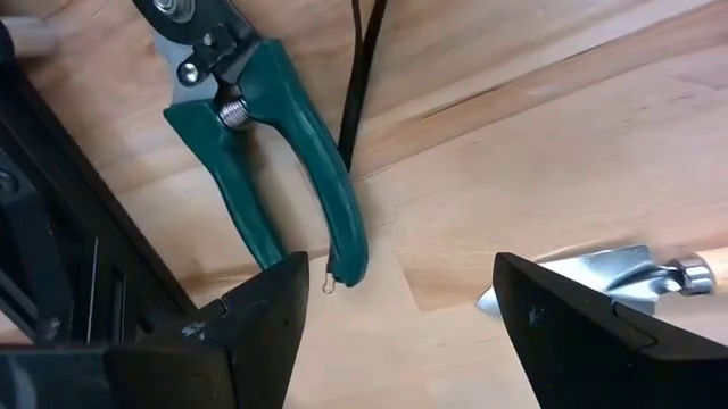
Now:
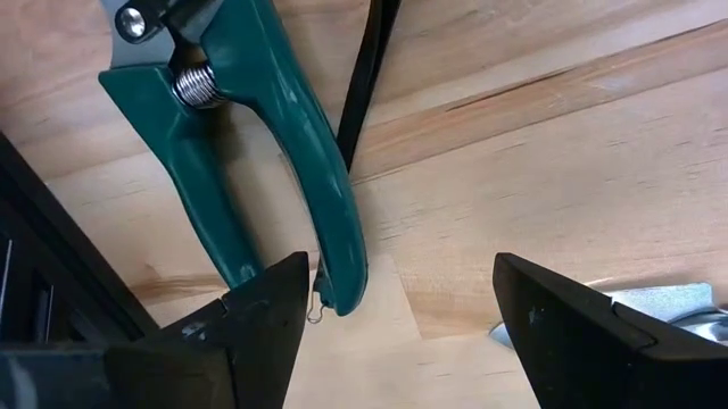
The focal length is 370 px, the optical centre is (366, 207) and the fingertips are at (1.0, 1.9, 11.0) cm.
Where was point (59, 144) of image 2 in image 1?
[132, 165]
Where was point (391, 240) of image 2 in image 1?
[388, 225]
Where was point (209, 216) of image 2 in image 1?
[245, 214]
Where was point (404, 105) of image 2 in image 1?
[386, 117]
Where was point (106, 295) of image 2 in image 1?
[161, 287]
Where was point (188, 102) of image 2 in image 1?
[228, 126]
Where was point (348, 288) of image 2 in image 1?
[353, 268]
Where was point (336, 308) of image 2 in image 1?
[345, 283]
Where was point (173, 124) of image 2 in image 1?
[218, 143]
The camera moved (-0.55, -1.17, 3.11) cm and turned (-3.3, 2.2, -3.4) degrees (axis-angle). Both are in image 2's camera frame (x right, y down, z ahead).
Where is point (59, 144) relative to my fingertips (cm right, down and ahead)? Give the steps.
Match in image 1: (132, 165)
Lens distortion: small
Without the rotation = (132, 165) rotated by (3.3, -2.2, 3.4) degrees = (113, 127)
Disparity in x = 113 - 59 = 54 px
Pixels from centre = 113 - 366 = -253 px
Depth = (focal length · move right - pixels from centre · move ahead) / disparity = (370 · (-0.55) - (-253) · 3.11) / 54 = (-203.5 - (-786.83)) / 54 = 583.33 / 54 = 10.8 cm
Right of the camera ≈ -9.1 cm
Down from the camera ≈ -1.9 cm
From the fingertips = (right, down, depth) - fingertips = (-9.1, -1.9, 10.8) - (1.0, 1.9, 11.0) = (-10.1, -3.8, -0.2) cm
Would closing now pinch that exact spot? no
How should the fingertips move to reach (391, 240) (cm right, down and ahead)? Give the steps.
Match in image 1: (388, 225)
Lens distortion: small
Without the rotation = (388, 225) rotated by (3.3, -2.2, 3.4) degrees = (373, 205)
Disparity in y = 205 - 240 = -35 px
Pixels from centre = 205 - 207 = -2 px
Depth = (focal length · move down - pixels from centre · move ahead) / disparity = (370 · (-1.17) - (-2) · 3.11) / (-35) = (-432.9 - (-6.22)) / (-35) = -426.68 / (-35) = 12.2 cm
Right of the camera = (x - centre x) · depth / focal length = (391 - 366) · 12.2 / 370 = 0.8 cm
Down from the camera = (y - centre y) · depth / focal length = (240 - 207) · 12.2 / 370 = 1.1 cm
From the fingertips = (right, down, depth) - fingertips = (0.8, 1.1, 12.2) - (1.0, 1.9, 11.0) = (-0.2, -0.8, 1.2) cm
Would closing now pinch that exact spot? maybe
